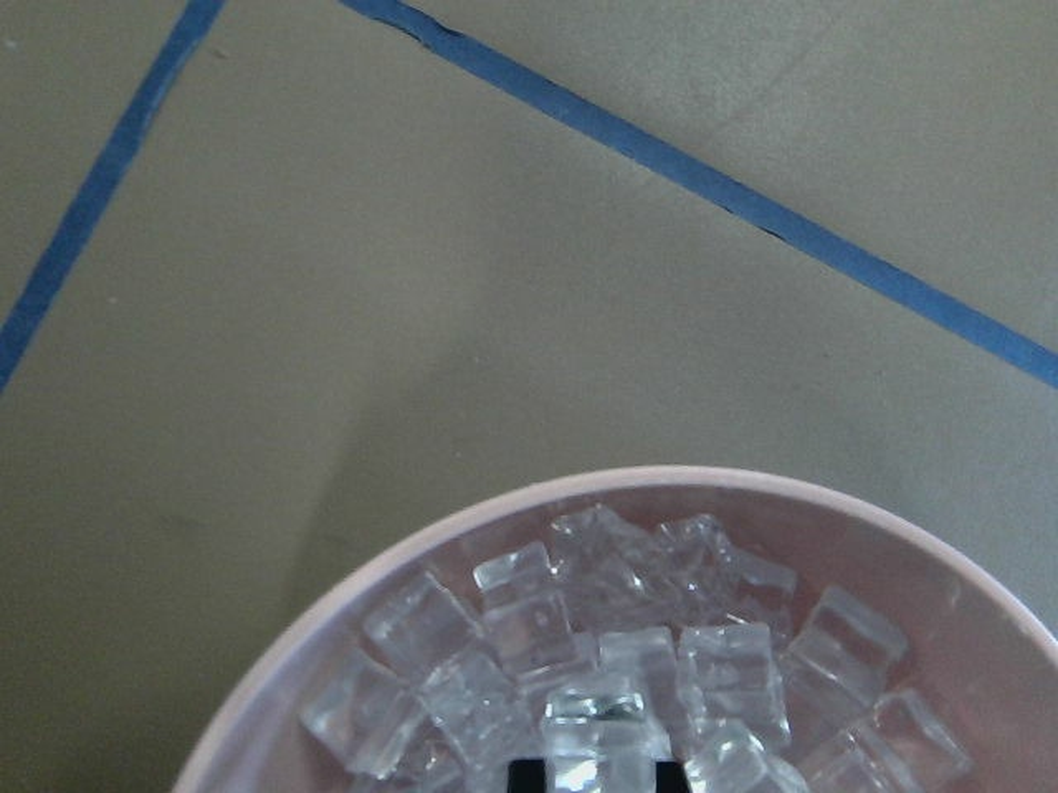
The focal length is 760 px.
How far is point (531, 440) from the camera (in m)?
0.242
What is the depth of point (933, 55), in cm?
25.5
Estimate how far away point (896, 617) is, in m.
0.186
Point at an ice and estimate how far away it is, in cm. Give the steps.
Location: (729, 669)
Edges: (682, 693), (780, 685)
Size in the image = √((780 - 682)² + (693 - 685)²) = 98 px
True size ≈ 2.5 cm
Depth = focal length · true size / size in the image = 760 · 2.5 / 98 = 19.4 cm
